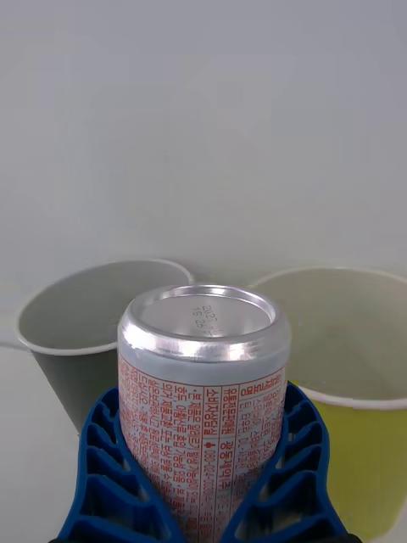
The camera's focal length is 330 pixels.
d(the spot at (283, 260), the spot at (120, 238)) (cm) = 22.5
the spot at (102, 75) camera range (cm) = 38.7
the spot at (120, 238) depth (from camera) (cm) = 46.8
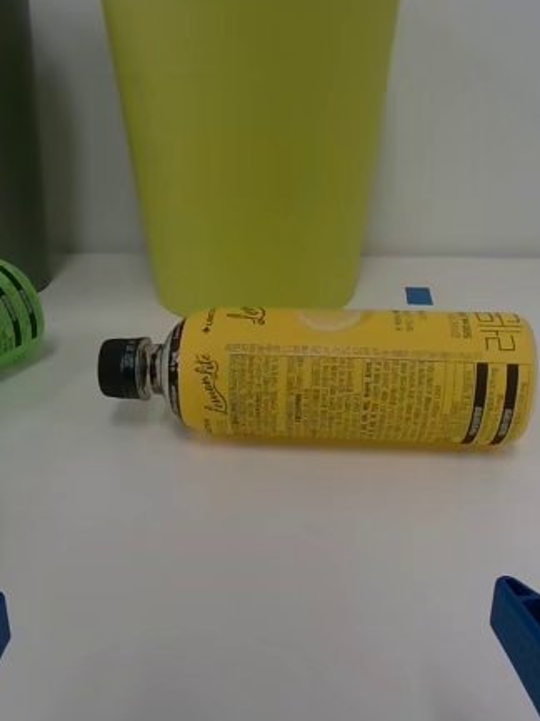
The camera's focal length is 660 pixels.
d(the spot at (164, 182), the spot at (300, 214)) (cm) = 9.2
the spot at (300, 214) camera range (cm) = 43.8
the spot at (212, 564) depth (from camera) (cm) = 25.3
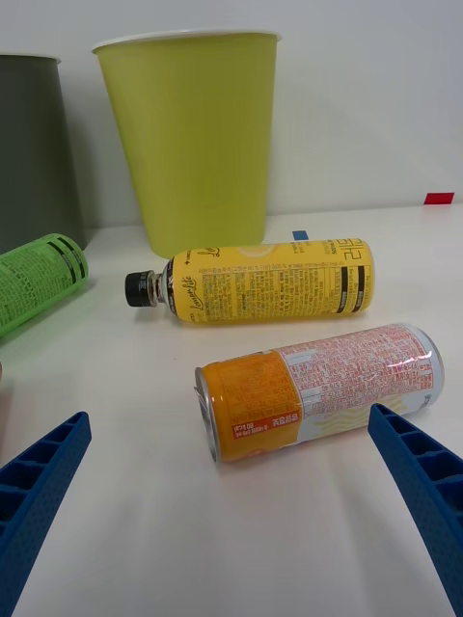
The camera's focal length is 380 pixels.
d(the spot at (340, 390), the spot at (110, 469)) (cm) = 13.5
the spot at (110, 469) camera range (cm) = 21.3
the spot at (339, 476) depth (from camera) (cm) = 20.0
